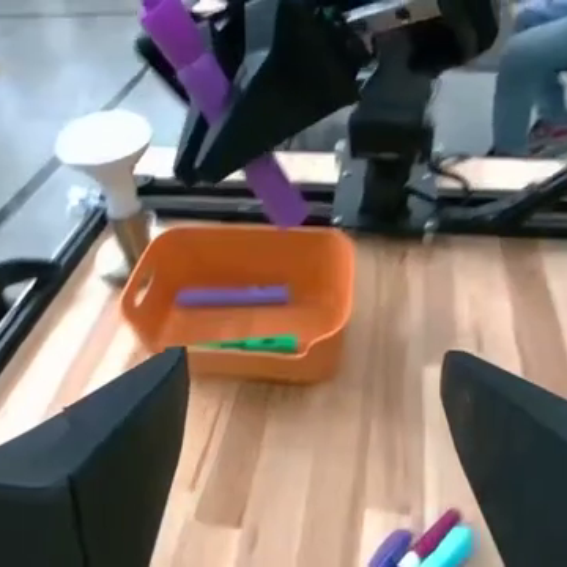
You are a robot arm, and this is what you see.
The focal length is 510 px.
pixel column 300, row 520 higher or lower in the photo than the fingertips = lower
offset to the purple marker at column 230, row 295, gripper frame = left by 2.5in; down by 5.4in; forward by 16.2in
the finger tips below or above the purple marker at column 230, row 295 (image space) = below
